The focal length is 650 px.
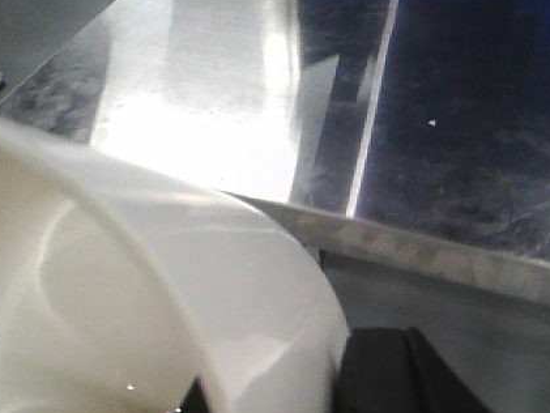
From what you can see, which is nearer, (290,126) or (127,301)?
(127,301)

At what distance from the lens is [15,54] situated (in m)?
1.96

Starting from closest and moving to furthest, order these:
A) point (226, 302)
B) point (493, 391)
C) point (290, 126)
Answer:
point (226, 302) < point (290, 126) < point (493, 391)

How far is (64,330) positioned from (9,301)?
0.01 metres

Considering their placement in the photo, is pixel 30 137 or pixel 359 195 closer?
pixel 30 137

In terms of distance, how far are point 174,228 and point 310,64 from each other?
42.4cm

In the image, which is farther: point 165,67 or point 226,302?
point 165,67

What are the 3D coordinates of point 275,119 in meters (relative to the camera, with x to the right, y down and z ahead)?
(0.000, -0.061, 0.454)

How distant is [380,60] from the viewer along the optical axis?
0.49 m

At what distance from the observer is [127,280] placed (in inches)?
6.01

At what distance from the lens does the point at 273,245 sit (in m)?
0.11

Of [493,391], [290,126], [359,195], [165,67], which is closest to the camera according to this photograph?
[359,195]

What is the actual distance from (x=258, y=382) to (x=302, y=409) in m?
0.01

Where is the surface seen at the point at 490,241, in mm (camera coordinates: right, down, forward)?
(118, 19, 349)

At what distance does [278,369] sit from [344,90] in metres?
0.40

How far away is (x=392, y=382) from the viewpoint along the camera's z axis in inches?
3.79

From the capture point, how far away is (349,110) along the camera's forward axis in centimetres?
44.9

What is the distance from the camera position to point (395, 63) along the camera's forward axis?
1.588 ft

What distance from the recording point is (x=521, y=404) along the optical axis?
1024 millimetres

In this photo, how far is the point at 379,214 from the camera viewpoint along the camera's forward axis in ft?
1.22

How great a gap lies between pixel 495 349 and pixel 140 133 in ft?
2.77

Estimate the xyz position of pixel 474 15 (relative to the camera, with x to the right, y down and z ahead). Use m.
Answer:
(0.163, -0.156, 0.518)

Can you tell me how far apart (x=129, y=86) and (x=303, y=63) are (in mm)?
135
